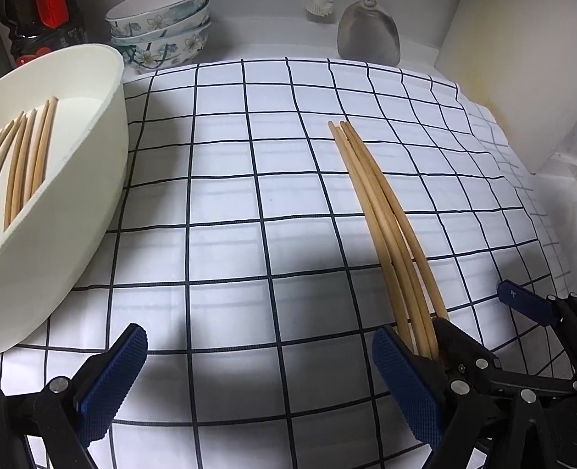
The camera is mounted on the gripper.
Input: Which is further off, the surface at (421,186) or the surface at (246,427)?
Output: The surface at (421,186).
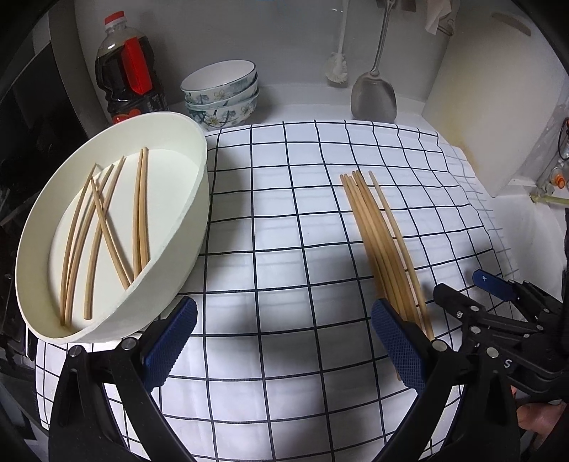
Input: Which is further off, the surface at (250,348) or the surface at (398,216)?
Output: The surface at (398,216).
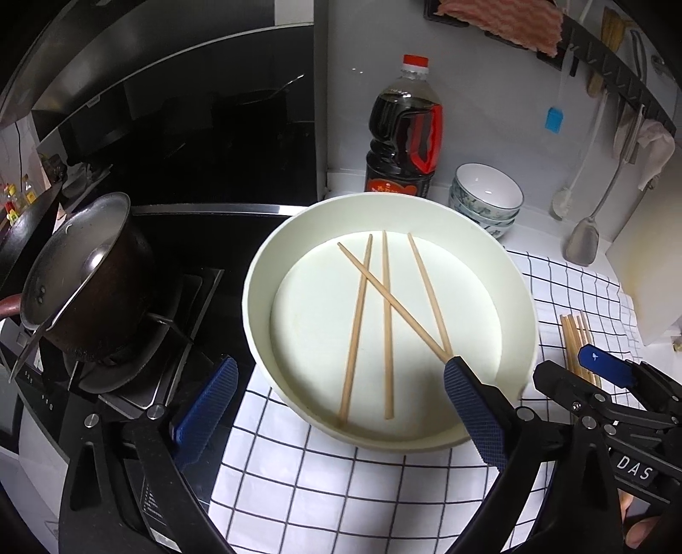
Input: Which is further off, the surface at (204,330) or the surface at (254,146)?
Output: The surface at (254,146).
